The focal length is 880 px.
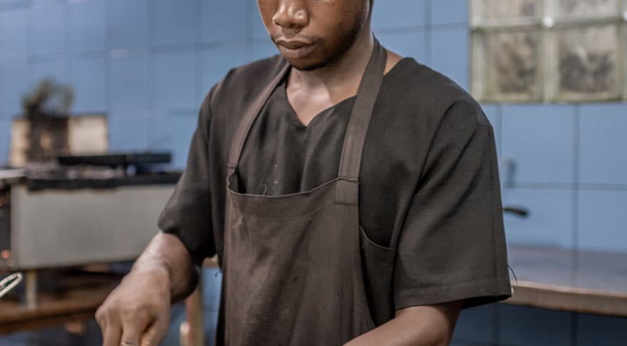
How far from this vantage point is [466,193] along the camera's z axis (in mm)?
1376

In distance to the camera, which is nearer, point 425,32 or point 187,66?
point 425,32

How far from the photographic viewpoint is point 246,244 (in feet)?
5.07

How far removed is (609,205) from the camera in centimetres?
272

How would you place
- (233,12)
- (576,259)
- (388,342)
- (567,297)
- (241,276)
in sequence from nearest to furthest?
(388,342) → (241,276) → (567,297) → (576,259) → (233,12)

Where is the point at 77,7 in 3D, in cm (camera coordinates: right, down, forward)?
(-106, -74, 388)

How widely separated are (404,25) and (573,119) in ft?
2.17

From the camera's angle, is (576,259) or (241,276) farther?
(576,259)

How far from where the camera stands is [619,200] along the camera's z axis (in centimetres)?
270

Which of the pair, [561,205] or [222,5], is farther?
[222,5]

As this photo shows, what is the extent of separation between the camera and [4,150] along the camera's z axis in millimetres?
4098

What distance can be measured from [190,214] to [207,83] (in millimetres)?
1903

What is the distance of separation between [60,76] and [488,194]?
2.97 meters

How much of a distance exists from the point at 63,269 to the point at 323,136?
83.3 inches

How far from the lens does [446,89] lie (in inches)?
57.3

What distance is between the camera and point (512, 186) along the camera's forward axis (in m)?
2.89

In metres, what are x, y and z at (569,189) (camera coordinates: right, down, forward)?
(0.79, 0.05, 2.78)

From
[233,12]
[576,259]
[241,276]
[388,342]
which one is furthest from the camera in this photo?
[233,12]

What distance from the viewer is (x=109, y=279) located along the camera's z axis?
3.29 m

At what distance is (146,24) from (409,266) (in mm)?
2587

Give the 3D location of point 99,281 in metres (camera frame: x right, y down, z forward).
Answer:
(-0.80, 0.41, 3.25)

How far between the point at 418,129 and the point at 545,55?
1.55m

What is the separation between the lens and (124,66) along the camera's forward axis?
375cm
